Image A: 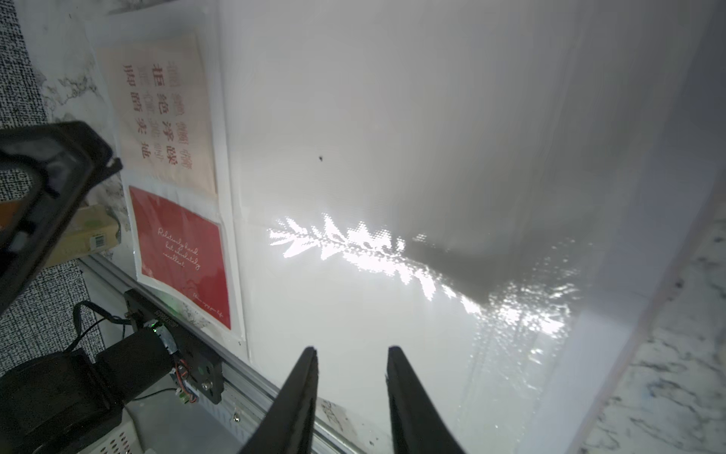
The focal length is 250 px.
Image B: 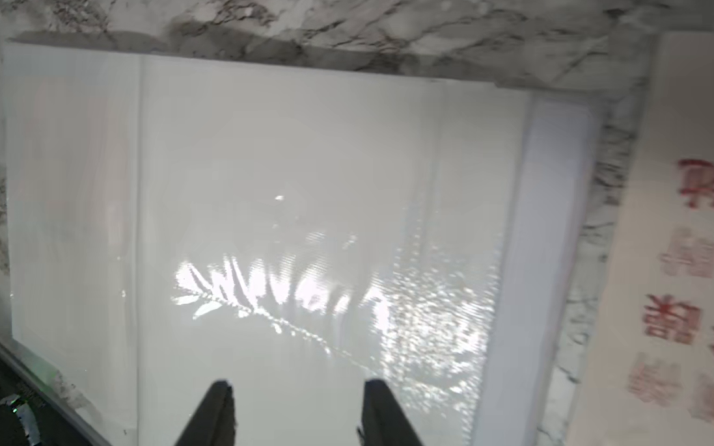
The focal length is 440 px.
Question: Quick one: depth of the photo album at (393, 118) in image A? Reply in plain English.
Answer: The photo album at (393, 118) in image A is at a depth of 0.110 m.

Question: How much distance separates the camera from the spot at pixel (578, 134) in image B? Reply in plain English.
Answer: Along the camera's viewing axis, the spot at pixel (578, 134) in image B is 0.163 m out.

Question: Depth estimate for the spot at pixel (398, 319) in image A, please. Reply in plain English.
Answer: From the lens, the spot at pixel (398, 319) in image A is about 0.140 m away.

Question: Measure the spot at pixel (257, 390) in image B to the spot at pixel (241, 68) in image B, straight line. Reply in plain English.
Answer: In the real scene, the spot at pixel (257, 390) in image B and the spot at pixel (241, 68) in image B are separated by 0.157 m, point to point.

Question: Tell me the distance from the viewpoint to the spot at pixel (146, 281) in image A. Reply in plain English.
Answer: The spot at pixel (146, 281) in image A has a depth from the camera of 0.290 m.

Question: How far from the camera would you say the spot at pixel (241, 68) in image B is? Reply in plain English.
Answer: The depth at the spot at pixel (241, 68) in image B is 0.206 m.

